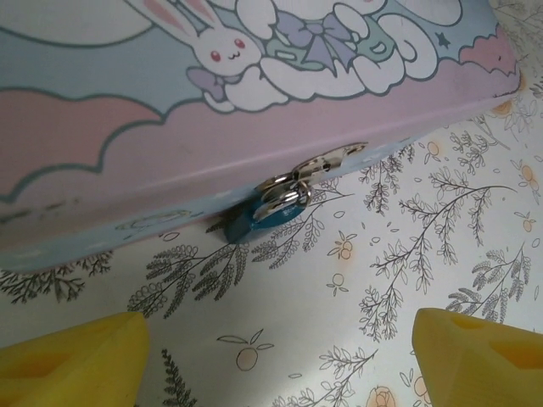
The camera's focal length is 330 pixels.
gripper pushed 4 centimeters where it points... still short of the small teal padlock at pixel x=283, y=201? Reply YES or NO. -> NO
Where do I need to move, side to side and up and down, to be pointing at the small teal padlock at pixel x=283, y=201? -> Right 0.1 centimeters, then up 2.8 centimeters
